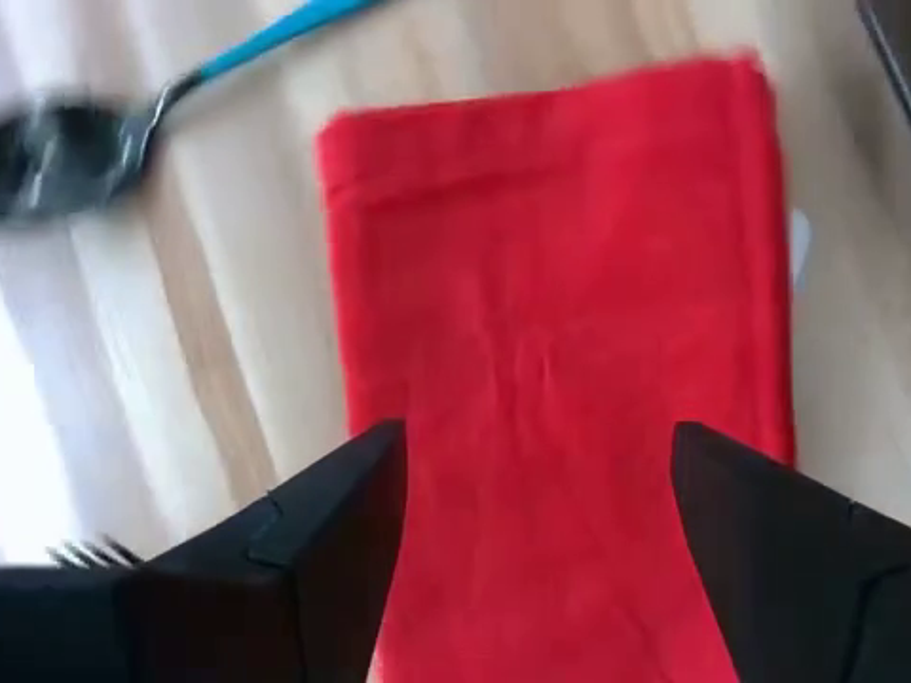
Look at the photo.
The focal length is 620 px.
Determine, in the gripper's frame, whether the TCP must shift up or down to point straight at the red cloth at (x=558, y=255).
up

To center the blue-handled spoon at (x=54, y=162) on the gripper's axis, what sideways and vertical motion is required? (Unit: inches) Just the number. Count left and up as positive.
[5.5, 1.8]

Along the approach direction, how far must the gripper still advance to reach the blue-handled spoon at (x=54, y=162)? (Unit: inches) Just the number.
3.5

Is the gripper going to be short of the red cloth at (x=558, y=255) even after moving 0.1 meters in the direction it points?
no

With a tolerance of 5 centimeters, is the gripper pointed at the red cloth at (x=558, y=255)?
yes

